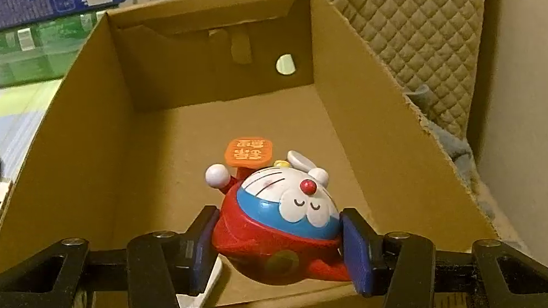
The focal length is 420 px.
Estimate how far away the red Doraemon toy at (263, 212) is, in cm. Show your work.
True size ~ 3.6 cm
Opposite edges: (219, 217), (335, 204)
Size in pixels = sqrt((335 - 219)**2 + (217 - 204)**2) = 117 px
Distance from the camera = focal length * true size / size in pixels = 420 * 3.6 / 117 = 12.9 cm
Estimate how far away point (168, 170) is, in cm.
37.7
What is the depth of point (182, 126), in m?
0.428
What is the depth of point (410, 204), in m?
0.224
